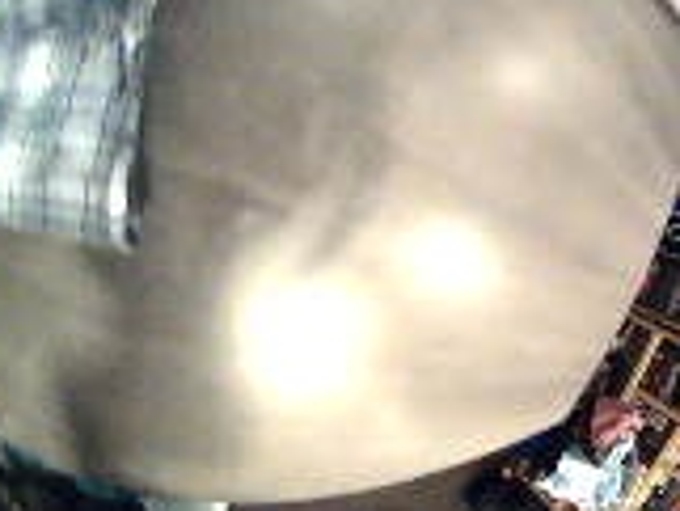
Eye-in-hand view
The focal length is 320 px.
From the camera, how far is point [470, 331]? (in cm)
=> 28.9
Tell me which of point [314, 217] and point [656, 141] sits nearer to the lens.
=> point [314, 217]
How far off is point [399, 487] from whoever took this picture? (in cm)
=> 152.2
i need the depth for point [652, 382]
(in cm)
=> 116.9
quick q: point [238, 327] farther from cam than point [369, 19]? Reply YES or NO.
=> YES
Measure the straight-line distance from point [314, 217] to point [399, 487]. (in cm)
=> 184.3
